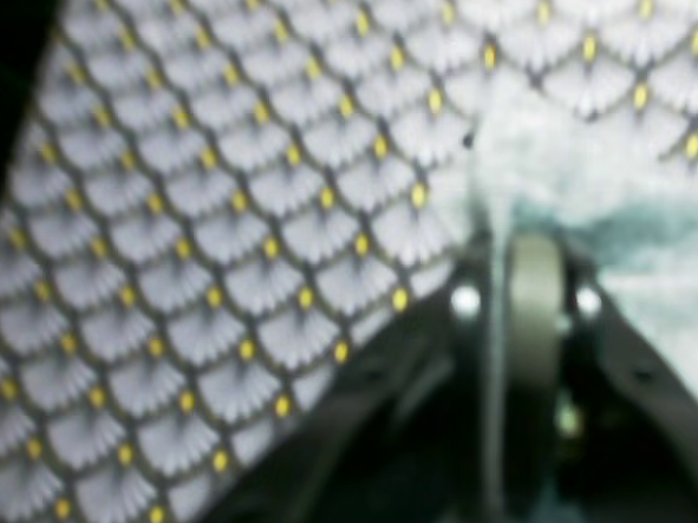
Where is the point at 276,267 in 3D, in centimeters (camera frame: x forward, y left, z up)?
(25.5, 2.5, -0.3)

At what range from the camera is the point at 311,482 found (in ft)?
0.226

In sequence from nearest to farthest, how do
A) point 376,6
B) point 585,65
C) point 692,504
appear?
point 692,504 → point 585,65 → point 376,6

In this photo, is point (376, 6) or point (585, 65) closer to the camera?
point (585, 65)

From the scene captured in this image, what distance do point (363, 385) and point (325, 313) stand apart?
6.01 inches

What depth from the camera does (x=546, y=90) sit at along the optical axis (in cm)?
23.5

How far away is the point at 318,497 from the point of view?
2.65 inches

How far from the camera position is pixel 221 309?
25.8 cm

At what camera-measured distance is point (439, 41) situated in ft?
0.868

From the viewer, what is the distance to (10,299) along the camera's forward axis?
30.2cm

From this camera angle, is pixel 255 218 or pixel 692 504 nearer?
pixel 692 504

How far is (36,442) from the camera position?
27.0 cm

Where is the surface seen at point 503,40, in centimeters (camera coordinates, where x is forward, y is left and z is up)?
(25.2, -6.1, 8.6)

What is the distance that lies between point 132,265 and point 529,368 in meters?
0.222

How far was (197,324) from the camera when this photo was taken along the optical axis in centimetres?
26.0

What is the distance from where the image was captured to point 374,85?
26.9 centimetres

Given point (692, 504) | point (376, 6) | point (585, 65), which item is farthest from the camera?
point (376, 6)

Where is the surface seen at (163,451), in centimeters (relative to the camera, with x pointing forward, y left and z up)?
(24.5, 6.3, -6.8)

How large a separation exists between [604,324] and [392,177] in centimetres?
16.3

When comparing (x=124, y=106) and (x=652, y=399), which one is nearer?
(x=652, y=399)

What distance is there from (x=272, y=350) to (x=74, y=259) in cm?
10.4

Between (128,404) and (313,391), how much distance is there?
2.94 inches

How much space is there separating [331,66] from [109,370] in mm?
148
